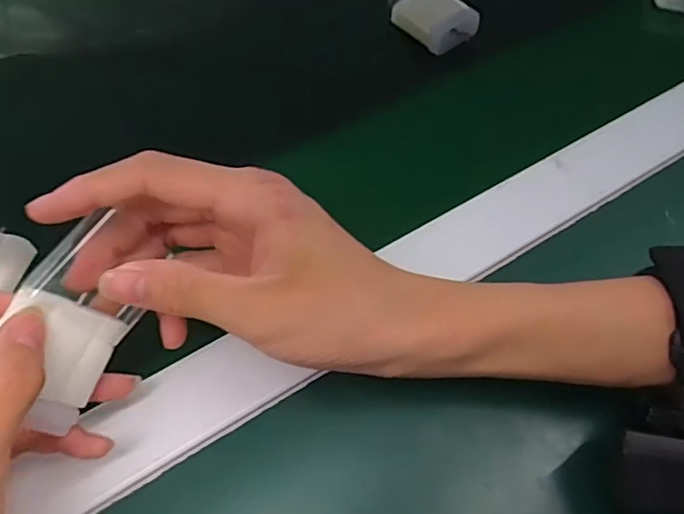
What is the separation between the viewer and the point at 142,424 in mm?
269

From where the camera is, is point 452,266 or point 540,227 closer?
point 540,227

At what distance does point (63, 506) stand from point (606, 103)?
0.36 m

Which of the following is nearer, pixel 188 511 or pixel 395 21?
pixel 395 21

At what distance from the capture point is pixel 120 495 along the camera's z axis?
254 millimetres

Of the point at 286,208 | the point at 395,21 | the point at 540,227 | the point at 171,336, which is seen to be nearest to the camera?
the point at 286,208

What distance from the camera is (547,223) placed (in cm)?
33.0

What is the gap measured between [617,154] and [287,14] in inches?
18.47

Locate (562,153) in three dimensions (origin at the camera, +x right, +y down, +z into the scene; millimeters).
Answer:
(129, -61, 333)

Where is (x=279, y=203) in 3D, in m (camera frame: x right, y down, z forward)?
(-0.023, -0.020, 0.218)

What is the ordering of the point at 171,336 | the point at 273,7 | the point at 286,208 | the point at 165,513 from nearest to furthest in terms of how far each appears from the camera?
the point at 286,208 < the point at 171,336 < the point at 165,513 < the point at 273,7

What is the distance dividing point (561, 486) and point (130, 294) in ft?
0.77

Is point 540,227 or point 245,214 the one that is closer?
point 245,214

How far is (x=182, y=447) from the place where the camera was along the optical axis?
26.3cm

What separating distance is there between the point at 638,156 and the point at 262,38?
491 mm

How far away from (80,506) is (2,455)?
66 millimetres

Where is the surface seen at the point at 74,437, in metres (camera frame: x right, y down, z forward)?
(-0.106, 0.071, 0.241)

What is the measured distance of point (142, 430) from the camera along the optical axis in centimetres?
26.8

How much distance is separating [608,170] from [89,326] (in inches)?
10.91

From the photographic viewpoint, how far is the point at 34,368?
0.21 metres

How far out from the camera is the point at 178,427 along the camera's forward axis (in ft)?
0.89

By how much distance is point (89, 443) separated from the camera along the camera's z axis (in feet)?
0.79

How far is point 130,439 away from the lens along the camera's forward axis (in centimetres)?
26.5
